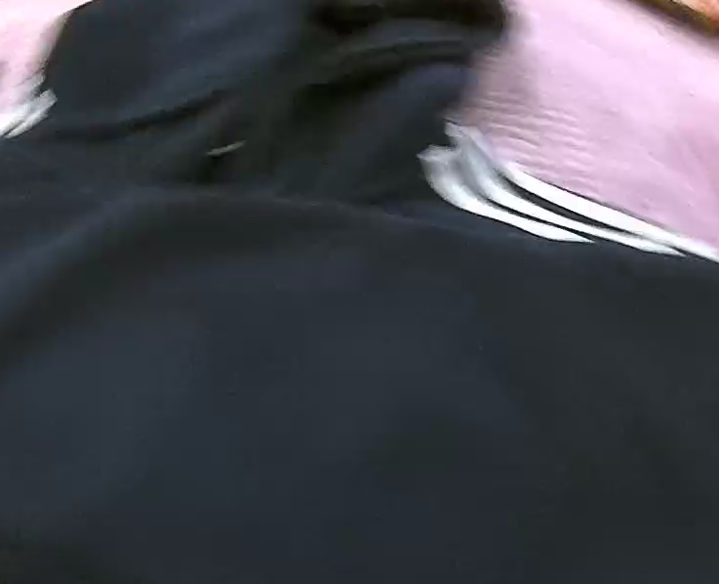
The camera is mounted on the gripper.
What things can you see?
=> A dark garment and a pink surface
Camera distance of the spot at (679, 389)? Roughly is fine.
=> 22 cm
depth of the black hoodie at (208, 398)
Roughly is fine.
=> 20 cm
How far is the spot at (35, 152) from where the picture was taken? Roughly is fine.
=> 29 cm
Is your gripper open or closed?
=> Can't tell, it's not in view
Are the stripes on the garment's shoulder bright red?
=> No, the stripes on the shoulder are white.
